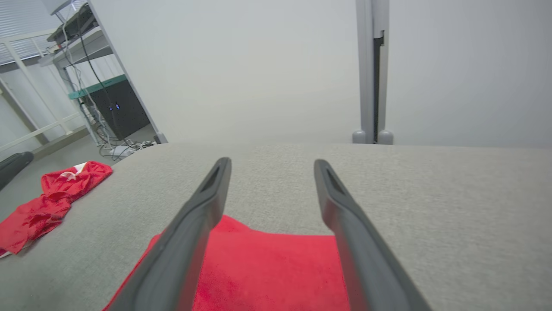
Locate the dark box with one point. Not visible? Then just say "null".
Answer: 117,112
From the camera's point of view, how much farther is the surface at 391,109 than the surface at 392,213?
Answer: 34.1 cm more distance.
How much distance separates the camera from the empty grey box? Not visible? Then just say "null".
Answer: null
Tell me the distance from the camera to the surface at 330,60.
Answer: That's 55.6 cm.
